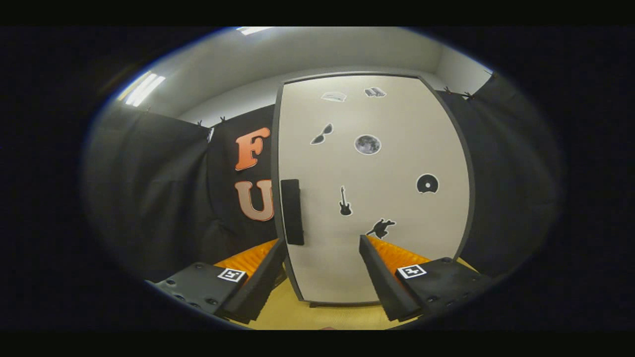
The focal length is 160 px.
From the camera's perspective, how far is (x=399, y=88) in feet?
0.938

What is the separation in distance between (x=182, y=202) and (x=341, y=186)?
1.273 m

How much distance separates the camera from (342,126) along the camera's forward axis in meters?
0.305

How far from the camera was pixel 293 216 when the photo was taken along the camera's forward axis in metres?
0.295

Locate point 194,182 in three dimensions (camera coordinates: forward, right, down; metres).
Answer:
(1.030, -1.026, -0.026)

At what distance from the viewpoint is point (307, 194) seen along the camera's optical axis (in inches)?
12.16

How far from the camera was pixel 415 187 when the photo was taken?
0.264m

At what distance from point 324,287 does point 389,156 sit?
35.3cm

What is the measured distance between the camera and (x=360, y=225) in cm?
28.4

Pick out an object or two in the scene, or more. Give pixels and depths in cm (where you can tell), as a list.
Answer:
- cabinet (372, 198): 28.2 cm
- yellow table (317, 314)
- black cloth booth wall (149, 188)

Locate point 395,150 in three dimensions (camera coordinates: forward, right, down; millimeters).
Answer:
(278, 141, -75)

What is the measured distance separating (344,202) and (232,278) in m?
0.245

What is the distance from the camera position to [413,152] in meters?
0.269

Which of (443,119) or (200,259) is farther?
(200,259)

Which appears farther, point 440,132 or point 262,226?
point 262,226

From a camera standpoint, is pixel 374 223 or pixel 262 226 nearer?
pixel 374 223

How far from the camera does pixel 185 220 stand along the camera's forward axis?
0.911 meters

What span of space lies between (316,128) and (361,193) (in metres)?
0.175
